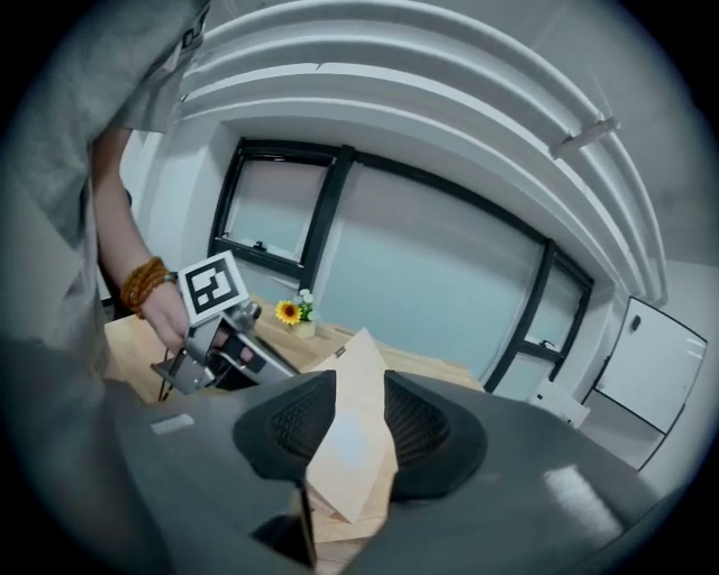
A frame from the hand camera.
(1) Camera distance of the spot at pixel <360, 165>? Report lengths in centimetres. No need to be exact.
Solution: 101 cm.
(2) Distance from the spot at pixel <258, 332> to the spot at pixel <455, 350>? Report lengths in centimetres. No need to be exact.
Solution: 132 cm.
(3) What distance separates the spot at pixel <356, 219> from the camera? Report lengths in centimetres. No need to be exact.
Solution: 108 cm.
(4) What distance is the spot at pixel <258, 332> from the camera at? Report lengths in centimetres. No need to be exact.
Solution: 56 cm.
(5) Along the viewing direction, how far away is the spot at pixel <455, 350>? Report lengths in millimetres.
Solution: 1170 mm.
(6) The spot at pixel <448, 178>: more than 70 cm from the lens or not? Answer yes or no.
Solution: Yes.
